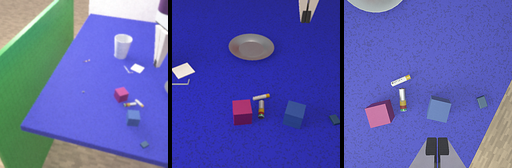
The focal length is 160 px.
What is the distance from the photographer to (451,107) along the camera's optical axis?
0.366 metres

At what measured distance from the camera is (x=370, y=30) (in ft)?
1.130

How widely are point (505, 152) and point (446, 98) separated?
4.380ft

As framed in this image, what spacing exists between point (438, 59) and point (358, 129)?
0.242 m

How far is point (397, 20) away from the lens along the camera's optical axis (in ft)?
1.122

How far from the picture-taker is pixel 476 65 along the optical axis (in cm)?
35.5

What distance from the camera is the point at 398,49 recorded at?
1.146 feet

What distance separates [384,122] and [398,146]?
0.087 meters

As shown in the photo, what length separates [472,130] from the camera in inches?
14.68

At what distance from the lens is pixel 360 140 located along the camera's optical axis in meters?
0.374

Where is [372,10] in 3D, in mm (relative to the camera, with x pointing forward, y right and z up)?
(326, -111, 149)

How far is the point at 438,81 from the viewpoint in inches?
14.11

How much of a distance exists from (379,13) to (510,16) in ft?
0.935

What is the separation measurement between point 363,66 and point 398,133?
0.557ft

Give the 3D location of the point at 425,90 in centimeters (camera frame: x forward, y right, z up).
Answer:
(36.1, -0.6, -1.4)

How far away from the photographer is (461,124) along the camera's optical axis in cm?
37.1

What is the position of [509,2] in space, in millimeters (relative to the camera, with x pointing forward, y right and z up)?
(338, 179, 180)
